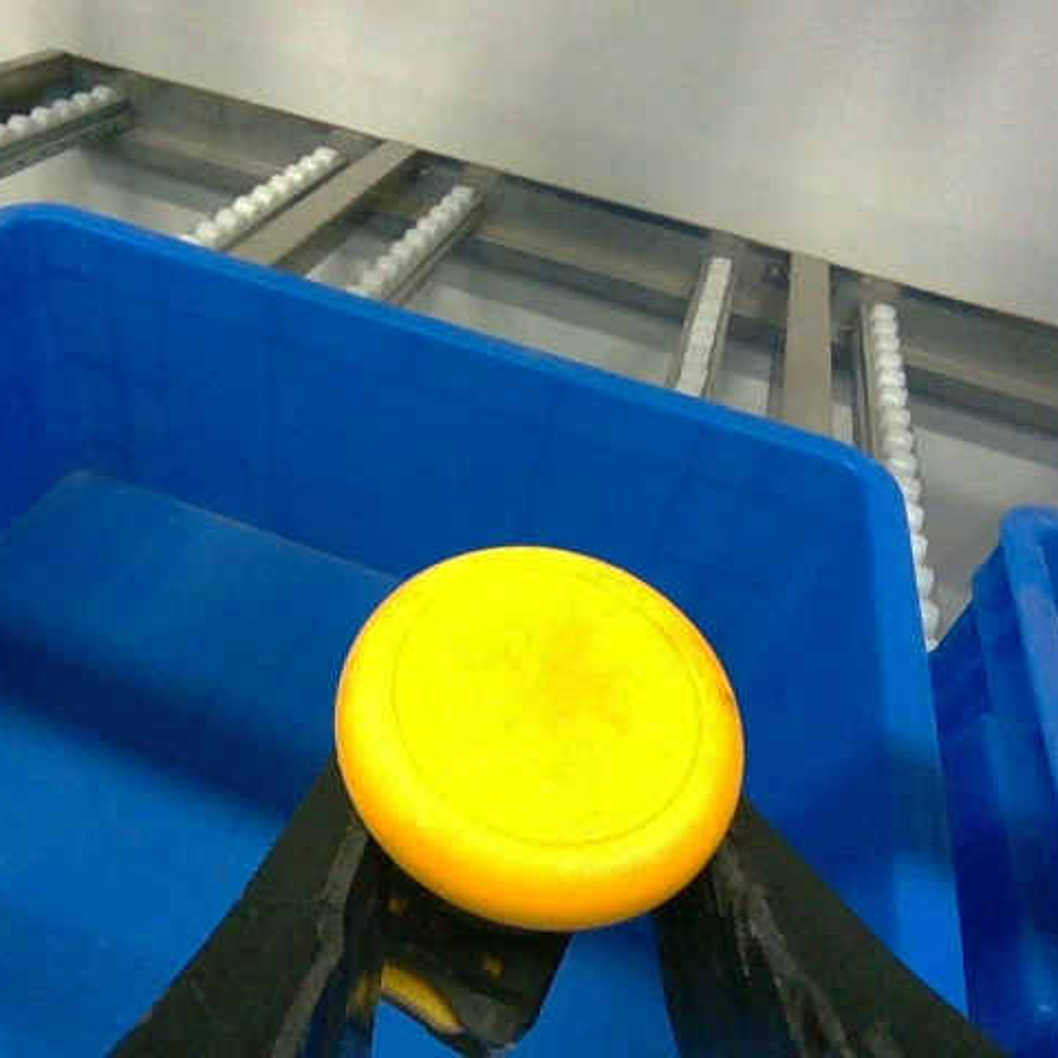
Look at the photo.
> For moving the blue box at column 76, row 486 to the yellow button, state the direction in the image: up or down. Return JSON.
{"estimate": "down"}
> With the blue box at column 76, row 486 as the destination, does the yellow button travel closer to the camera or farther from the camera? Return JSON.
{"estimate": "farther"}
> The yellow button stays put; if you carried the blue box at column 76, row 486 there, would you move it right or left across the image? Return JSON.
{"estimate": "right"}
> Is the 9 centimeters finger gap too small to fit the yellow button? Return JSON.
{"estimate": false}
